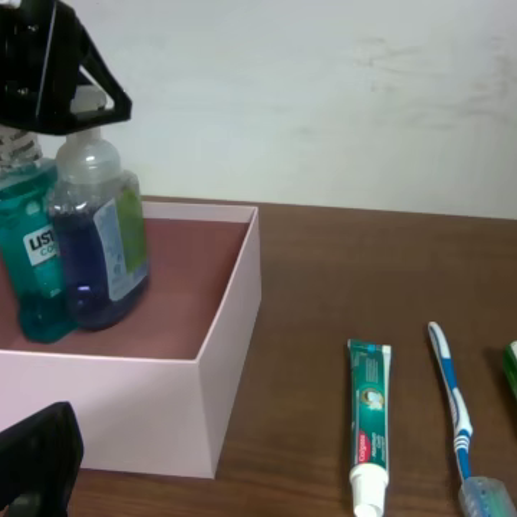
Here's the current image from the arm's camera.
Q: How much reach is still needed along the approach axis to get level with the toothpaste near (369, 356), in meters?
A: 0.21
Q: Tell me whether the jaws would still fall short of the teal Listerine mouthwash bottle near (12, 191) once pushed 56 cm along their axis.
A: No.
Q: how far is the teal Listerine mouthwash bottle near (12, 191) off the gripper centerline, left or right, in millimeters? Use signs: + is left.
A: 199
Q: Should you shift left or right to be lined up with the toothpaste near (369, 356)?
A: right
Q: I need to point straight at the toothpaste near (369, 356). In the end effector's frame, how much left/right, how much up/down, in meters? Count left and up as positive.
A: (-0.05, -0.14)
